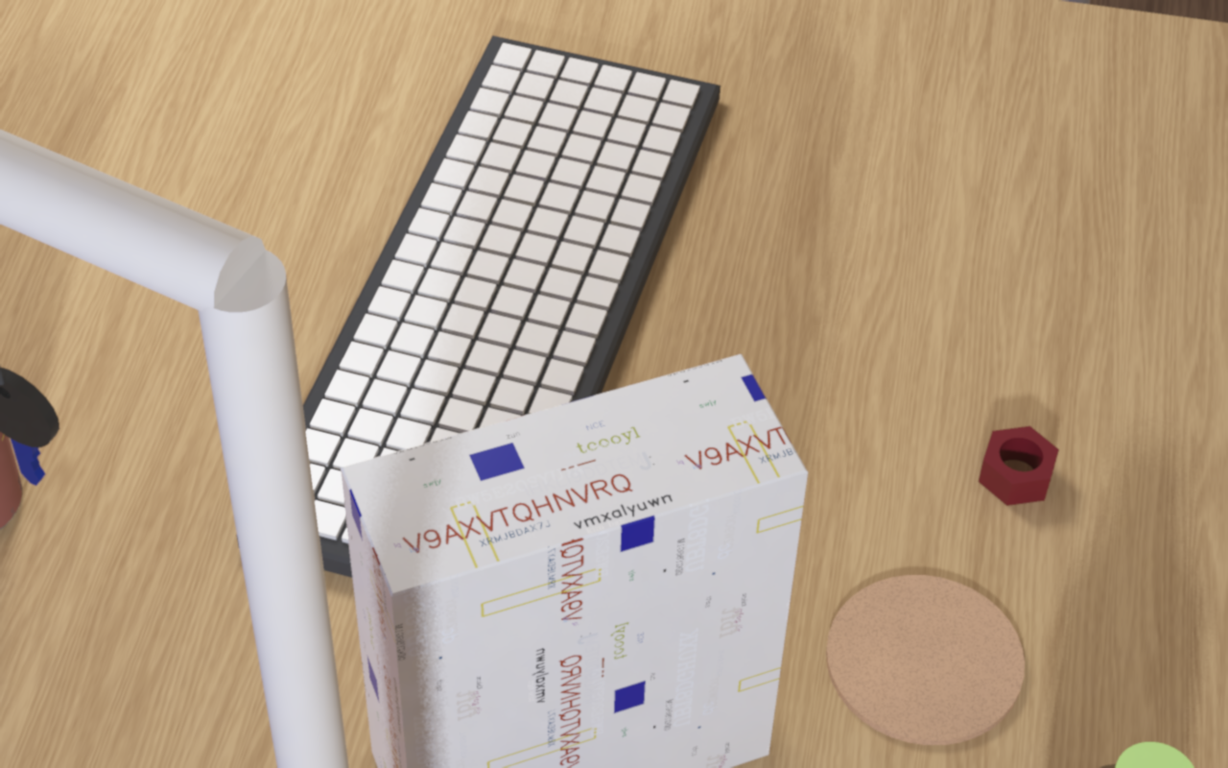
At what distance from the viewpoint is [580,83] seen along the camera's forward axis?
1226 mm

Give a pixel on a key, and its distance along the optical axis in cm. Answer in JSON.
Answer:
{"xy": [26, 422], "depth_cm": 59.2}

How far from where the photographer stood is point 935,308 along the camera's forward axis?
1146 mm

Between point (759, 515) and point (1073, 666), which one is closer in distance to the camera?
point (759, 515)

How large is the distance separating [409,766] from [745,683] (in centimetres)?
14.3

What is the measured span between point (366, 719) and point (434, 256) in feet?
0.861

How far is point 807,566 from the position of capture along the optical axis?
1.040m

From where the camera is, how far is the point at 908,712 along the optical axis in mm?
986

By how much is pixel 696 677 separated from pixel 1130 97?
0.507m

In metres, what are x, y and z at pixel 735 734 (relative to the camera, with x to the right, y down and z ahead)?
(0.051, 0.146, 0.951)

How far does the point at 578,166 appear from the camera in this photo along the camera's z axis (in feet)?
3.878

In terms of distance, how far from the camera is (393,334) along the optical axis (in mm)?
1108

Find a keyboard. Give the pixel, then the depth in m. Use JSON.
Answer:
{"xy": [507, 260], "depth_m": 1.137}

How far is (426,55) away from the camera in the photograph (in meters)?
1.261

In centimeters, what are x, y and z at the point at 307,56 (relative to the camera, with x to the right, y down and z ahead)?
(-16.9, -18.0, 125.8)

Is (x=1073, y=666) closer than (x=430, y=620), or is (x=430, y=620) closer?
(x=430, y=620)

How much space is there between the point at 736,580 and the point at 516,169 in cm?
38.3

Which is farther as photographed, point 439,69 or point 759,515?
point 439,69

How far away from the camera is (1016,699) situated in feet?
3.264
